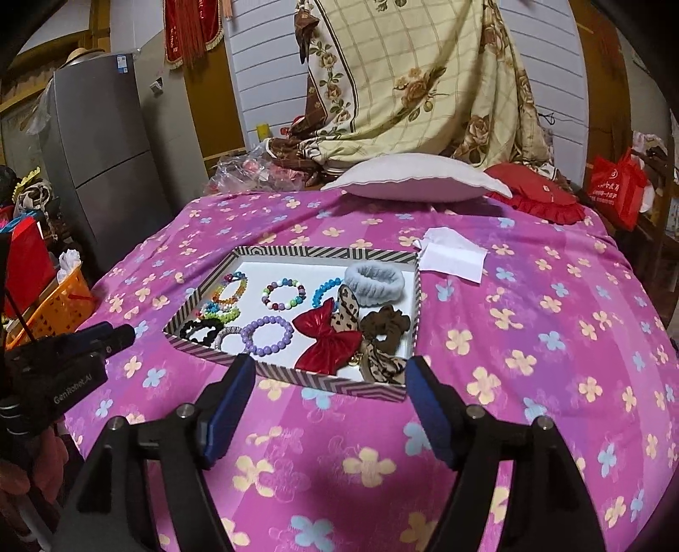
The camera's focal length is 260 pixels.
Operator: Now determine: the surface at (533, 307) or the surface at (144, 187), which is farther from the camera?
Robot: Farther: the surface at (144, 187)
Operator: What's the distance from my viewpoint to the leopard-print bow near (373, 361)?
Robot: Somewhere near 0.262 m.
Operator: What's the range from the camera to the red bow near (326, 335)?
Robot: I'd estimate 0.296 m.
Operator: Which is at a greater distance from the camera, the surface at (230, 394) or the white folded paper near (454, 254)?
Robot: The white folded paper near (454, 254) sits farther back.
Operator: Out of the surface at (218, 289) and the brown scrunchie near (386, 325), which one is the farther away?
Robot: That would be the surface at (218, 289).
